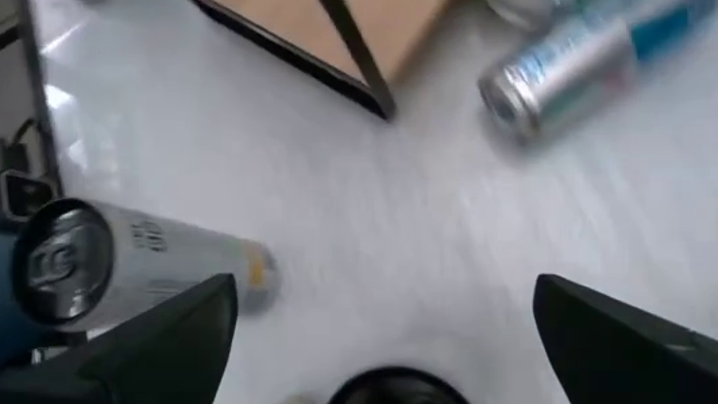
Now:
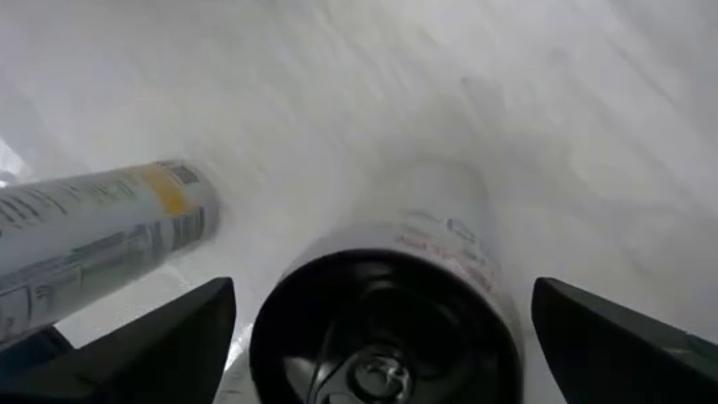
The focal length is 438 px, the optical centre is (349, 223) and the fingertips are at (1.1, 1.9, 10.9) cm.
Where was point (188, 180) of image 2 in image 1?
[269, 267]
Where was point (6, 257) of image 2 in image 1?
[162, 268]
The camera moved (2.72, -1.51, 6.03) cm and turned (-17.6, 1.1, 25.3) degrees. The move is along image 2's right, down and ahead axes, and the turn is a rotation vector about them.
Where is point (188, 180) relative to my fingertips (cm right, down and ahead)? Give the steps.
Match in image 1: (269, 267)
Lens distortion: small
Corrected for the turn = (269, 267) rotated by (17.6, -1.1, -25.3) degrees = (257, 168)
Parallax in x = 257 - 188 = 69 px
Pixels from centre = 257 - 349 = -92 px
Depth = (focal length * move right - pixels from centre * move ahead) / parallax = (438 * 2.72 - (-92) * 6.03) / 69 = (1191.36 - (-554.76)) / 69 = 1746.12 / 69 = 25.3 cm
Right of the camera = (x - centre x) * depth / focal length = (188 - 349) * 25.3 / 438 = -9.3 cm
Down from the camera = (y - centre y) * depth / focal length = (180 - 223) * 25.3 / 438 = -2.5 cm
Offset = (right, down, depth) - fingertips = (-9.3, -2.5, 25.3) - (1.1, 1.9, 10.9) = (-10.4, -4.4, 14.4) cm
Would the fingertips close on that exact spot? no
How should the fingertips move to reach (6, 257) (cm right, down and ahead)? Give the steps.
Match in image 1: (162, 268)
Lens distortion: small
Corrected for the turn = (162, 268) rotated by (17.6, -1.1, -25.3) degrees = (162, 215)
Parallax in x = 162 - 6 = 156 px
Pixels from centre = 162 - 349 = -187 px
Depth = (focal length * move right - pixels from centre * move ahead) / parallax = (438 * 2.72 - (-187) * 6.03) / 156 = (1191.36 - (-1127.61)) / 156 = 2318.97 / 156 = 14.9 cm
Right of the camera ~ -11.9 cm
Down from the camera ~ 1.2 cm
Offset = (right, down, depth) - fingertips = (-11.9, 1.2, 14.9) - (1.1, 1.9, 10.9) = (-13.0, -0.7, 4.0) cm
Would the fingertips close on that exact spot? no
